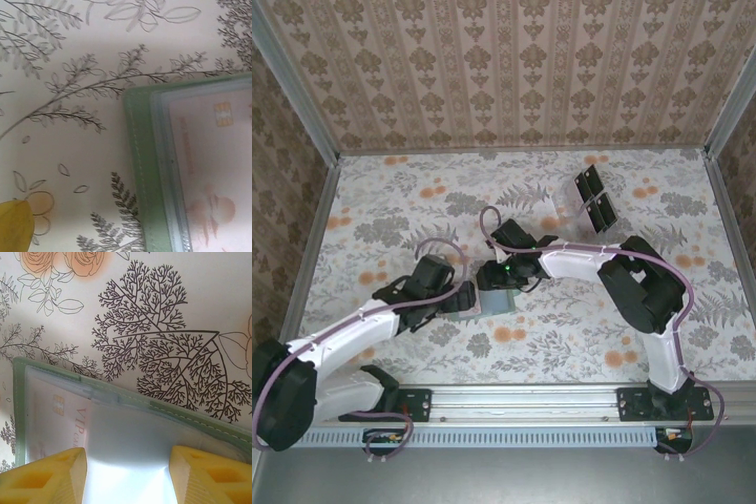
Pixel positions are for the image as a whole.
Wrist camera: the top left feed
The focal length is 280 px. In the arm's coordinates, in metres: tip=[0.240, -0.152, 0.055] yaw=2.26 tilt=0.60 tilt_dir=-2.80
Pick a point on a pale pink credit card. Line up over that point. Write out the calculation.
Pale pink credit card: at (231, 174)
Spot straight below the gripper: (149, 191)
Offset right in the image: about 0.041 m
Offset up in the image: about 0.007 m
Image right, in the arm's axes = (cos(yaw), sin(yaw)) = (cos(2.26), sin(2.26)) = (-0.636, 0.772)
Image up, in the arm's axes = (-sin(yaw), cos(yaw)) = (-0.772, -0.636)
Move = offset right * image right + offset up * image up = 0.041 * (-0.636, 0.772) + 0.007 * (-0.772, -0.636) = (-0.031, 0.027) m
Goal = tip + move = (0.240, -0.152) + (-0.031, 0.027) = (0.209, -0.125) m
Distance to move = sqrt((-0.031)^2 + 0.027^2) = 0.041 m
Lined up before moving (within 0.02 m)? 0.041 >= 0.02, so no
